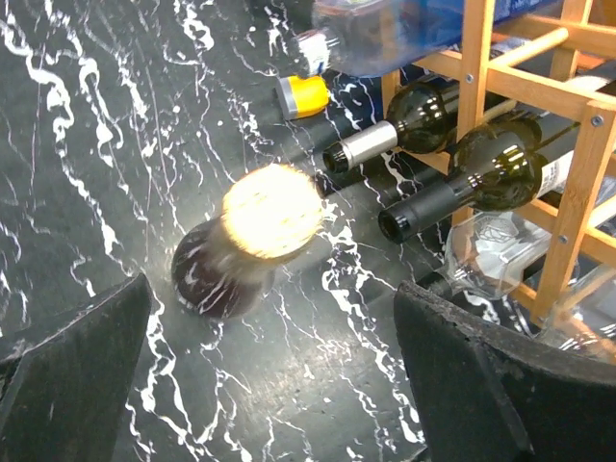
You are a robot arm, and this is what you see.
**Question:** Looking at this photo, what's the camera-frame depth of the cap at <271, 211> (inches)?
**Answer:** 4.6

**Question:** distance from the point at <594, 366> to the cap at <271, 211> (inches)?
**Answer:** 3.1

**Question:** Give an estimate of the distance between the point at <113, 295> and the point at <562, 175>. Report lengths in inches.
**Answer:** 13.4

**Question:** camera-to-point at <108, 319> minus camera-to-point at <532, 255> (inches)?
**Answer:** -11.3

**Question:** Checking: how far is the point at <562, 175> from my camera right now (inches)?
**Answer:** 13.3

